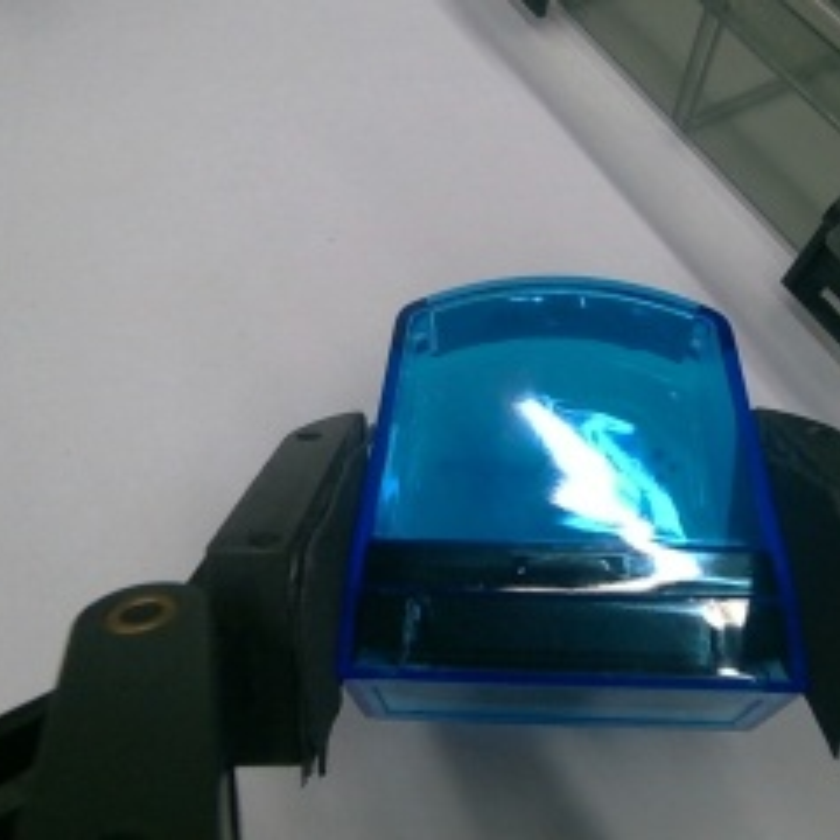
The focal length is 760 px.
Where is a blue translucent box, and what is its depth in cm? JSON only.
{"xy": [572, 586], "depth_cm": 7.8}
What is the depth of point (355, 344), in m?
0.146
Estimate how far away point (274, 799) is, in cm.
11.2
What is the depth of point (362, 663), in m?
0.076
